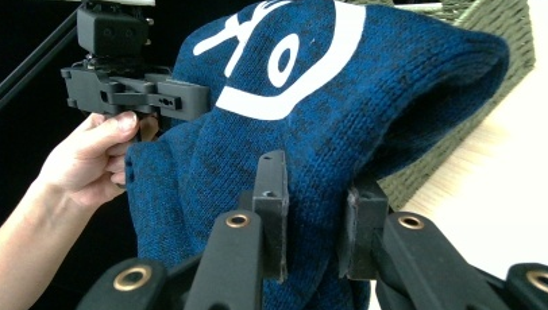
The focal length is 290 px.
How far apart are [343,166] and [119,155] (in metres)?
0.232

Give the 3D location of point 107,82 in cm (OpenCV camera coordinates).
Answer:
(-11.5, -5.0, 20.2)

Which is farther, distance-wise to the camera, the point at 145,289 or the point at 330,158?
the point at 330,158

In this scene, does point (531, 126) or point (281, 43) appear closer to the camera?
point (281, 43)

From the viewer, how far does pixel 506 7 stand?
0.848ft

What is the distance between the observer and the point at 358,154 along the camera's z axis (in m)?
0.076

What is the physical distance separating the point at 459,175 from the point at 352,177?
26.7cm

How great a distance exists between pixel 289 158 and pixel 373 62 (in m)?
0.037

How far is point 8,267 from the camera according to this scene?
291 mm

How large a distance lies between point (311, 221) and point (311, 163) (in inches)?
0.65

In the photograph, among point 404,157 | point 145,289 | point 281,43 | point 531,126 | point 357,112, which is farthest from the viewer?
point 531,126

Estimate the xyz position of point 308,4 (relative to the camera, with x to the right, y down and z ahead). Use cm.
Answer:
(1.4, -6.2, 12.1)

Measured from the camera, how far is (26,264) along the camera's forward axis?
29.4 cm

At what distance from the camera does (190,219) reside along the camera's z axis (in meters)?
0.134

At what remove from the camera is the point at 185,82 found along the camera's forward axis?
0.668 feet

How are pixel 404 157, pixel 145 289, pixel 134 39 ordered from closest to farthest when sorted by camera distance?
pixel 145 289 → pixel 404 157 → pixel 134 39

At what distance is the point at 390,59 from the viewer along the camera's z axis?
74mm

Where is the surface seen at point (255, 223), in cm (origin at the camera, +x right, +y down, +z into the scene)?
(-0.4, 1.5, 6.7)

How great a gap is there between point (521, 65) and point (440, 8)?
0.372 ft

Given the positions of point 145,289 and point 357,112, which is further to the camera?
point 357,112

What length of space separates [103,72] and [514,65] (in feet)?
1.253

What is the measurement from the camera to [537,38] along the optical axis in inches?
12.88

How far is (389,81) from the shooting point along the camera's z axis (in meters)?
0.071
